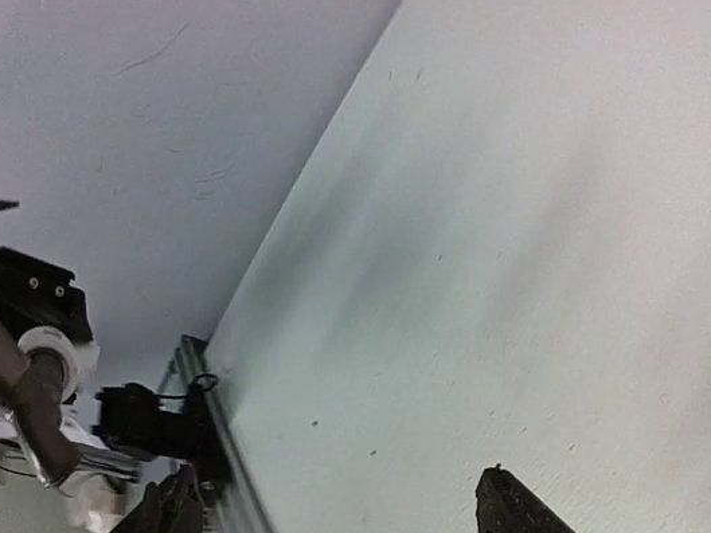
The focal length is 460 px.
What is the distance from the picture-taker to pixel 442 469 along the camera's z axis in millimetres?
319

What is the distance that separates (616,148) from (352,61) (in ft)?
1.537

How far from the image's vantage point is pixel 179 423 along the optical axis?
1.792 feet

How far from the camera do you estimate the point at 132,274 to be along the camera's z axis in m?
0.637

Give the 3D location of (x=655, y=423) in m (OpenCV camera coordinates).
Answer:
(0.167, 0.087, 0.211)

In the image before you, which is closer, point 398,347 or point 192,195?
point 398,347

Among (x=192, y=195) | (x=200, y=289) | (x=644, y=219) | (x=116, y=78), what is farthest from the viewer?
(x=200, y=289)

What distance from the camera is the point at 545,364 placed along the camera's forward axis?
28.4 cm

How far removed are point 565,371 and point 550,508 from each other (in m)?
0.087

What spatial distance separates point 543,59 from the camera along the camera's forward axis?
1.182 feet

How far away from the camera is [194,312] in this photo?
70.2 cm

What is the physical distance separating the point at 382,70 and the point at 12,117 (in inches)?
20.07

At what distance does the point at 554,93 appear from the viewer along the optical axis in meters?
0.341

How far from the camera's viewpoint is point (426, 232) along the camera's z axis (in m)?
0.421

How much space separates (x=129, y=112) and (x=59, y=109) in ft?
0.328

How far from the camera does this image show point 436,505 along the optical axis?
0.311 metres

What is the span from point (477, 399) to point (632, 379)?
0.116 metres

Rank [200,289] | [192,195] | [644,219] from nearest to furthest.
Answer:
1. [644,219]
2. [192,195]
3. [200,289]

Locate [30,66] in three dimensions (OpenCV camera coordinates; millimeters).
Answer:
(-426, -266, 466)

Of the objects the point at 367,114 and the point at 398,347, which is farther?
the point at 367,114

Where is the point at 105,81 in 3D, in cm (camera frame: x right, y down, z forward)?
(-33.1, -24.8, 52.1)

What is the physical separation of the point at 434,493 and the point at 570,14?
0.420m

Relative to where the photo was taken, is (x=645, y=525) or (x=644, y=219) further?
(x=644, y=219)
